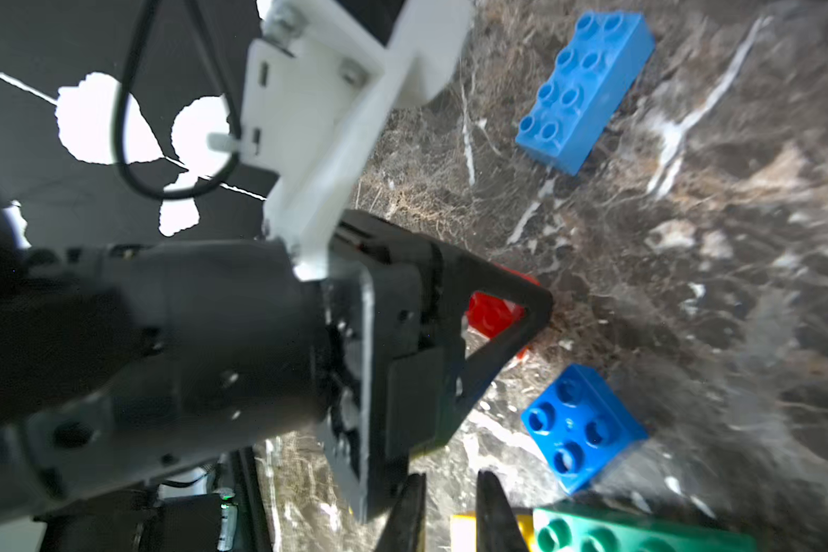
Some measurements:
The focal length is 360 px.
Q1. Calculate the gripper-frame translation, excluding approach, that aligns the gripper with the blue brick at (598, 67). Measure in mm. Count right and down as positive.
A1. (+66, -97)

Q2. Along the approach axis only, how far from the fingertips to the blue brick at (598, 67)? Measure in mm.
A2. 119

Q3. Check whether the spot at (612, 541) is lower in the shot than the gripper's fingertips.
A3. yes

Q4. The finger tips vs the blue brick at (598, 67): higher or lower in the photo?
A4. lower

